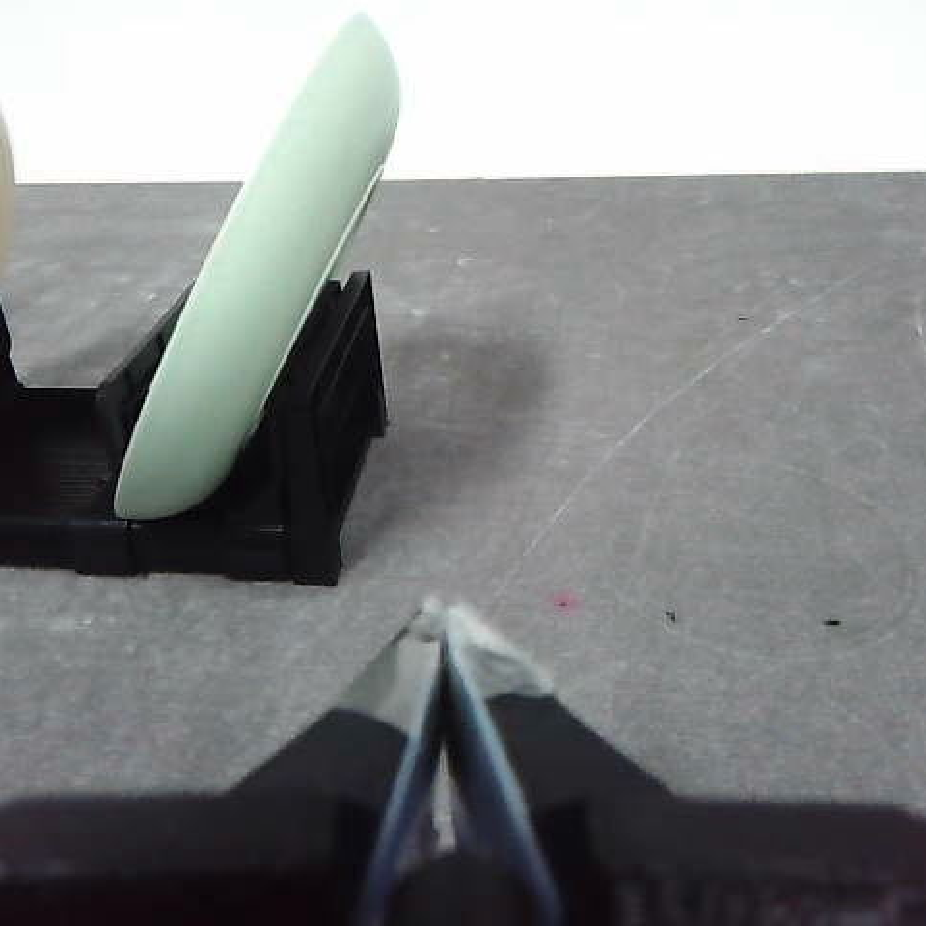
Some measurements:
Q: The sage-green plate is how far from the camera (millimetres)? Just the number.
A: 238
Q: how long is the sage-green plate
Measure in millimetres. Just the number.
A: 172
